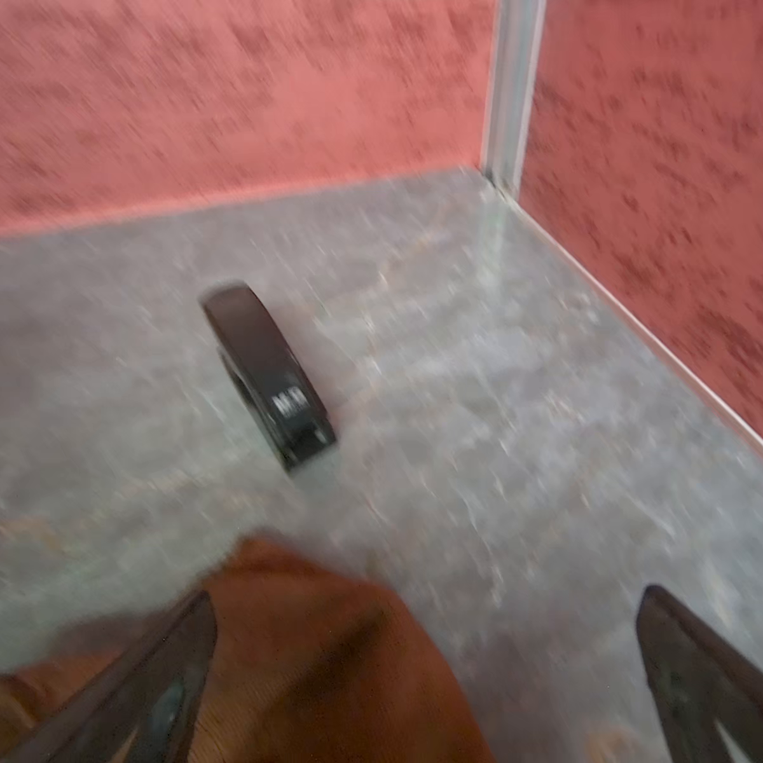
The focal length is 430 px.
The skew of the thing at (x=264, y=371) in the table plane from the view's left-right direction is 58°.
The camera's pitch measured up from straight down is 44°.
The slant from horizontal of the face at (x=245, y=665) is 10°.
